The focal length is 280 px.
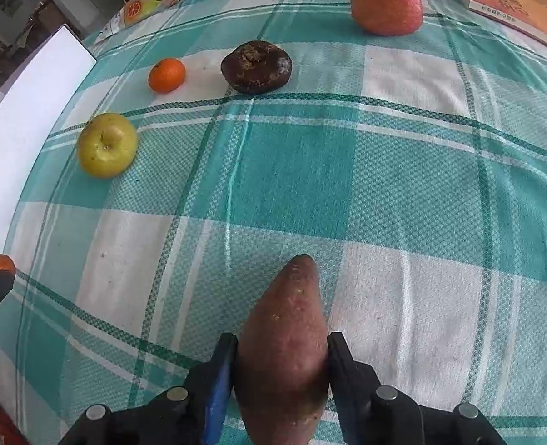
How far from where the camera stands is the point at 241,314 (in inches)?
5.18

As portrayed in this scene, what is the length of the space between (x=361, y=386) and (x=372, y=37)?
0.831 feet

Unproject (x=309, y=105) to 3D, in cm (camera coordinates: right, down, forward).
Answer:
(2.2, -7.7, 17.2)

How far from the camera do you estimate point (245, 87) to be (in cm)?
17.7

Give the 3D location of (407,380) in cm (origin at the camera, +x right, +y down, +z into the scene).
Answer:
(6.1, 6.9, 10.1)

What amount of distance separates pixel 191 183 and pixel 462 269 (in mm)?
161

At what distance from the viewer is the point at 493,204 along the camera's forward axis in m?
0.122

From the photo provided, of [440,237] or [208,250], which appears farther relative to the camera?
[208,250]

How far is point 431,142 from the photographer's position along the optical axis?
0.471ft

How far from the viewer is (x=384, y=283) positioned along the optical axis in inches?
4.80

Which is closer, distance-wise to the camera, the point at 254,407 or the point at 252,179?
the point at 254,407

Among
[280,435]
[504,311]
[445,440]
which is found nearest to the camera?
[445,440]

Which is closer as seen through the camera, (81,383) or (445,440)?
(445,440)

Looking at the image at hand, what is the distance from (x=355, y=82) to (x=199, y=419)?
20.4cm

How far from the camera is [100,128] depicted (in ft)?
0.518

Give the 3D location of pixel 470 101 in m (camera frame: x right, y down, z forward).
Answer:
(0.135, -0.093, 0.149)

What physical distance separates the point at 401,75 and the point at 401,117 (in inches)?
1.75

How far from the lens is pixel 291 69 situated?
179mm

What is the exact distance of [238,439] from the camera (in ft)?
0.348

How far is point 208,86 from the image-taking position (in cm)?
20.9

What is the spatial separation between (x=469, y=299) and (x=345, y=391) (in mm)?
82

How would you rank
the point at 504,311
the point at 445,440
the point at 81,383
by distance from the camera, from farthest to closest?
1. the point at 81,383
2. the point at 504,311
3. the point at 445,440
